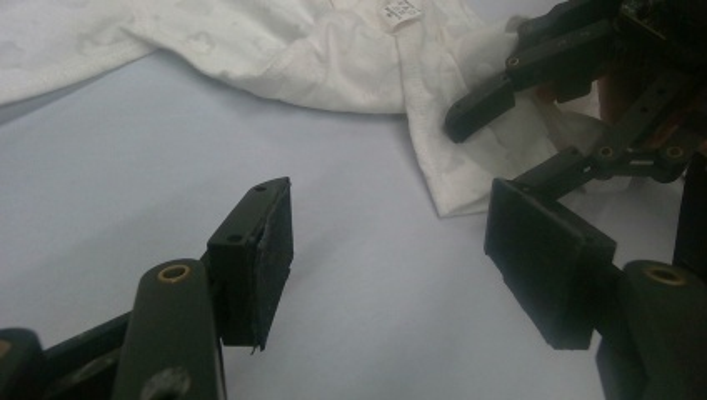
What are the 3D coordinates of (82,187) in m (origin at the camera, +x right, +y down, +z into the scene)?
(-0.097, -0.005, 0.129)

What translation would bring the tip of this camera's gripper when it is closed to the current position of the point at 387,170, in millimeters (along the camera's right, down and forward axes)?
(7, -17, 71)

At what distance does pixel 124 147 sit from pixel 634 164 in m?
0.21

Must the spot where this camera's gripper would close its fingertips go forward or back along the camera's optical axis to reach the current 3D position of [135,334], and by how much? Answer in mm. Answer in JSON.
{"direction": "back", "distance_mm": 58}

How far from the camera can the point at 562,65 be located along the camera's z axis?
0.18 m

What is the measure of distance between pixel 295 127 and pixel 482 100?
98 mm

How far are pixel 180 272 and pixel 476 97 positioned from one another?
0.563 ft

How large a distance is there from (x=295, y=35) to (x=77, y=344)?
0.598 ft

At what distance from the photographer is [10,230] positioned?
11.5 centimetres

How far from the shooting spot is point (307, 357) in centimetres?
13.1

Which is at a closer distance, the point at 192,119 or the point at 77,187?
the point at 77,187

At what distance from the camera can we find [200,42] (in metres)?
0.17

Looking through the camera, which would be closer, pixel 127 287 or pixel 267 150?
pixel 127 287

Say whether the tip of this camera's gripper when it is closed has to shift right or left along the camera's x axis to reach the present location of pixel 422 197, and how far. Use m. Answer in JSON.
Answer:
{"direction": "right", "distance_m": 0.025}

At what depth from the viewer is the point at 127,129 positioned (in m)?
0.14

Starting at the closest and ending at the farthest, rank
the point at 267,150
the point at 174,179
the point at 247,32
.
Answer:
the point at 174,179 < the point at 267,150 < the point at 247,32

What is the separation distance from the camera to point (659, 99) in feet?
0.48

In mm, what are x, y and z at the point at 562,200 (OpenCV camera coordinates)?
(133, 0, 229)

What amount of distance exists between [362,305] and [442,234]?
57 mm

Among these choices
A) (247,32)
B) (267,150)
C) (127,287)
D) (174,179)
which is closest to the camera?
(127,287)

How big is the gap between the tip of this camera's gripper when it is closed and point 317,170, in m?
0.06

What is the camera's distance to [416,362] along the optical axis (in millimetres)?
145

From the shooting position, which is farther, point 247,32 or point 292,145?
point 247,32

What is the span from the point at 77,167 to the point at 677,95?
23.4cm

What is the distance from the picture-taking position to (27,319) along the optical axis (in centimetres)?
10.7

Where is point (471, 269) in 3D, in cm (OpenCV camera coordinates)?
(5.7, 3.3, 17.4)

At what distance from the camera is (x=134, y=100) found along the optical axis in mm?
151
